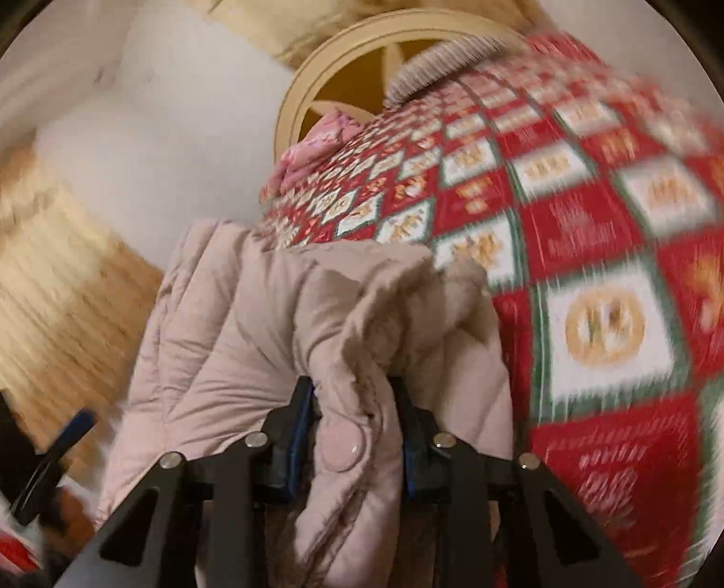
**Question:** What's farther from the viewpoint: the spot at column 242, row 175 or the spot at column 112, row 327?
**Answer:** The spot at column 242, row 175.

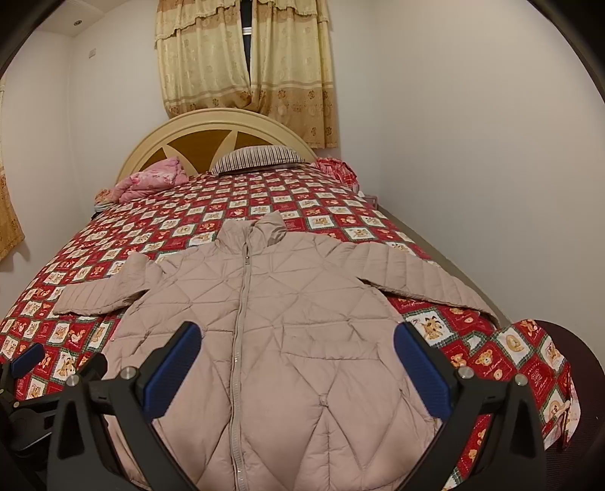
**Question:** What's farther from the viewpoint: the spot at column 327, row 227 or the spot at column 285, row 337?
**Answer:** The spot at column 327, row 227.

